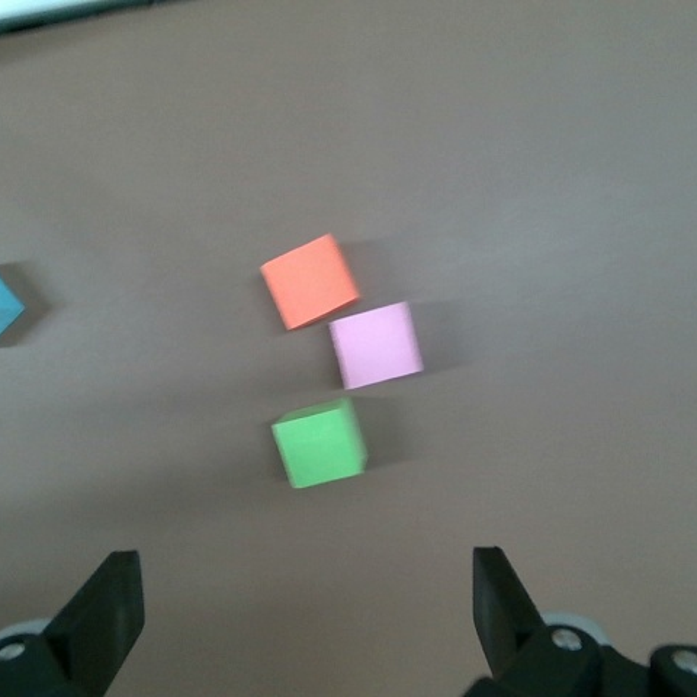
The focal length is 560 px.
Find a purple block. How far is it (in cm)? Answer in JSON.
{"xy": [376, 341], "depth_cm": 46.1}
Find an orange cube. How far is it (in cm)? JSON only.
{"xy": [308, 279], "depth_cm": 46.1}
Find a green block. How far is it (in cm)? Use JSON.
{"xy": [318, 439], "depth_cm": 47.1}
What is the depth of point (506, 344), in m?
0.504
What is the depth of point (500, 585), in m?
0.126
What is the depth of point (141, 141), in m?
0.529
